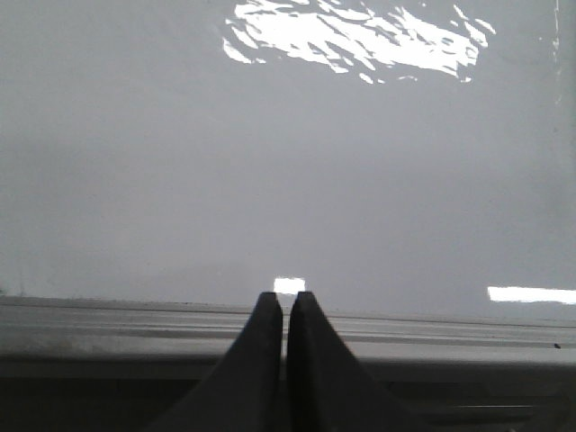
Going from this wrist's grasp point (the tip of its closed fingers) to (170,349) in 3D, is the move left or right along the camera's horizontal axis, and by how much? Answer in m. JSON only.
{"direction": "left", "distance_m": 0.040}

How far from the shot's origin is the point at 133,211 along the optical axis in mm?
165

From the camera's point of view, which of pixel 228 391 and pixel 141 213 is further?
pixel 141 213

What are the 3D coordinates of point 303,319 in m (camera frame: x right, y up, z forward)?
(0.003, -0.026, 0.096)

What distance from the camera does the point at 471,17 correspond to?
0.197m

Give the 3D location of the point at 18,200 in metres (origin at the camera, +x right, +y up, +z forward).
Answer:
(-0.095, -0.001, 0.158)

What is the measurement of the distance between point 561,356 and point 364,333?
8.8 cm

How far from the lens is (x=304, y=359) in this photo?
8.6cm

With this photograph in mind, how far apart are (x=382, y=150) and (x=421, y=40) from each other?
52 mm

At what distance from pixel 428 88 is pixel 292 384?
139 millimetres

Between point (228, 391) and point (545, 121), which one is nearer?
point (228, 391)

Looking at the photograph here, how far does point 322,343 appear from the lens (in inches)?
3.41

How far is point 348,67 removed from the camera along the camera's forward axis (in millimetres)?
186

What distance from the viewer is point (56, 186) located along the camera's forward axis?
16.0cm

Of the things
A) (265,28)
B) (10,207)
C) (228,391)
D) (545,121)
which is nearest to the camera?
(228,391)

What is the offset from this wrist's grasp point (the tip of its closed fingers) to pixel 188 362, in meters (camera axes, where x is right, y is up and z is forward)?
(-0.034, -0.024, 0.039)

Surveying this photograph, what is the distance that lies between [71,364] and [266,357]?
102 mm

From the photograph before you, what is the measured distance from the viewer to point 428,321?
18.4cm

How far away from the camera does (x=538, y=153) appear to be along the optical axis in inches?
7.84

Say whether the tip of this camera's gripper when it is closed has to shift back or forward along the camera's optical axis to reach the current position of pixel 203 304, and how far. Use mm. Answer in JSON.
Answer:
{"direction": "forward", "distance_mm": 50}

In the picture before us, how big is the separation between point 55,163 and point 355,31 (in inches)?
5.07

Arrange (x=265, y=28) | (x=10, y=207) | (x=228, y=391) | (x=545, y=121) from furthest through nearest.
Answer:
(x=545, y=121)
(x=265, y=28)
(x=10, y=207)
(x=228, y=391)

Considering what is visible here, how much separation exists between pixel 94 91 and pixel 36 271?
0.068 metres

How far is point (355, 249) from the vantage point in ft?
0.591

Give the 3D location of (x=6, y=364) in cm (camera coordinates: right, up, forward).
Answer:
(-9.4, -5.6, 14.9)

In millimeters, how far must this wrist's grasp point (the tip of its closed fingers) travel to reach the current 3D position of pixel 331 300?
63
